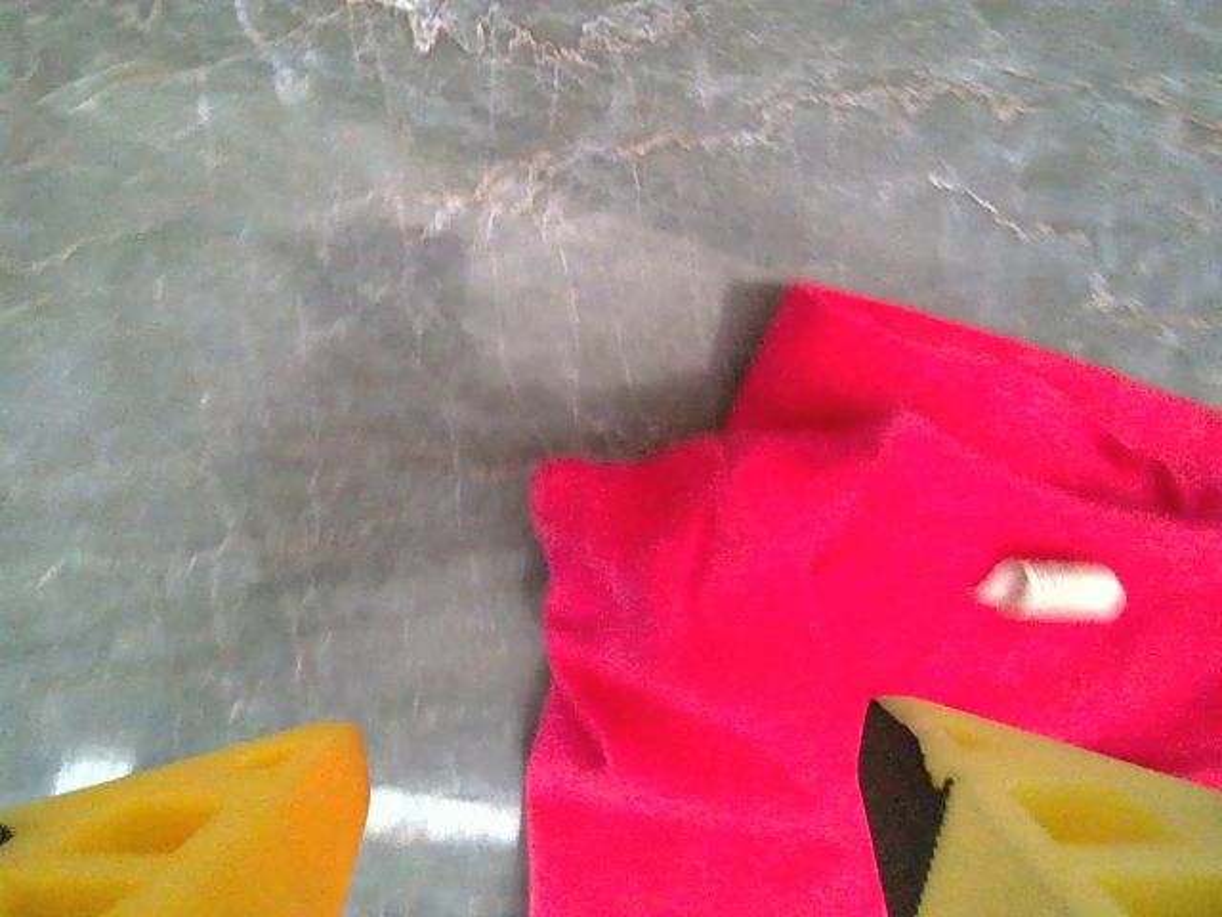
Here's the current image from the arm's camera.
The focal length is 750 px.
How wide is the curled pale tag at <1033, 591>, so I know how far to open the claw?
About 1.4cm.
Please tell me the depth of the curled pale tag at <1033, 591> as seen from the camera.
About 16.6cm.
